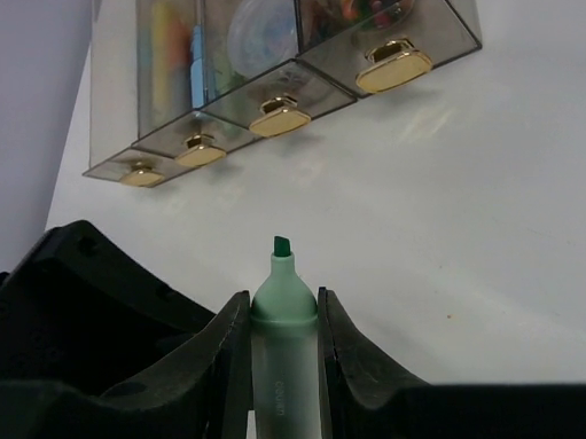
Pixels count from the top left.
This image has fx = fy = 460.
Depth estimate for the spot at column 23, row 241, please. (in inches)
24 in

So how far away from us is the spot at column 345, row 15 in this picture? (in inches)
10 in

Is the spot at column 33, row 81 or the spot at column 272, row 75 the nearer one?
the spot at column 272, row 75

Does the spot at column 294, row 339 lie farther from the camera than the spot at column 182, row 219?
no

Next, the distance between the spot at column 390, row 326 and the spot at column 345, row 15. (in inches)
7 in

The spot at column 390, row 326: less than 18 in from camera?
yes

